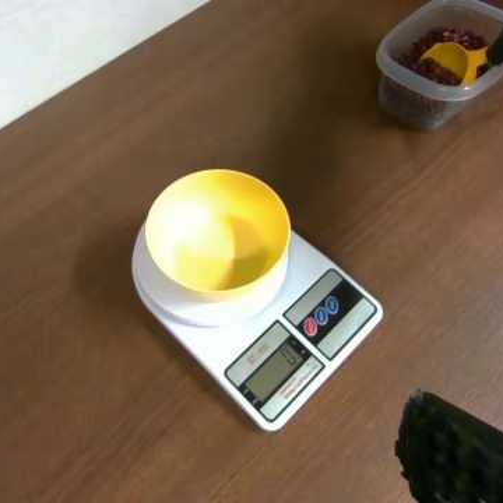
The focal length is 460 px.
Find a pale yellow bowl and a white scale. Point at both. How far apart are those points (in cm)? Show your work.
Pale yellow bowl: at (217, 228), depth ≈ 42.5 cm
White scale: at (273, 340), depth ≈ 38.9 cm
Difference in the image plane ≈ 10.8 cm
Depth difference = 42.5 - 38.9 = 3.6 cm
Distance = √(difference in the image plane² + depth difference²) = √(10.8² + 3.6²) = 11.4 cm
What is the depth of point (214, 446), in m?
0.369
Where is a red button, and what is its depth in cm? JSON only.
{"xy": [310, 326], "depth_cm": 39.5}
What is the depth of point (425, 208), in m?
0.470
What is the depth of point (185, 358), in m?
0.408
